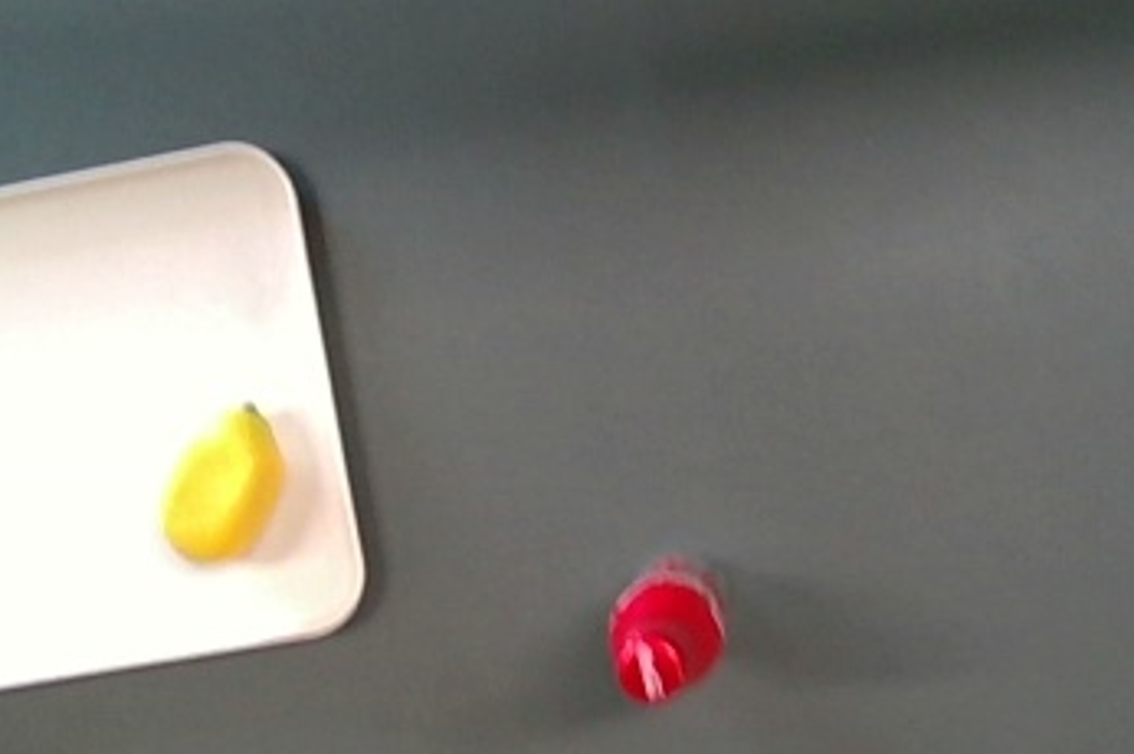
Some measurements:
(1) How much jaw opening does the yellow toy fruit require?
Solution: The yellow toy fruit: about 7.2 cm.
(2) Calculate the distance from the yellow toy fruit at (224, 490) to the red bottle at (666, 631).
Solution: Somewhere around 24.7 cm.
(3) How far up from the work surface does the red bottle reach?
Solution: It stands 11.5 cm high.
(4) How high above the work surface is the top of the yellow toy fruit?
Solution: It reaches 3.7 cm.
